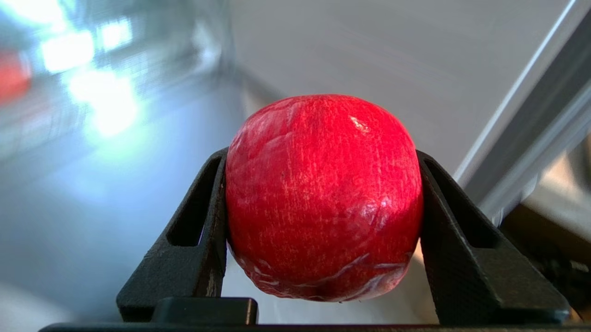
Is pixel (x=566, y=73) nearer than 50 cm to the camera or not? yes
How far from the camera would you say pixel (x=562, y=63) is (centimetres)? about 19.3 cm
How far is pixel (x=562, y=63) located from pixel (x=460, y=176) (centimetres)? about 12.7 cm
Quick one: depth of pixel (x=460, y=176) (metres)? about 0.293 m
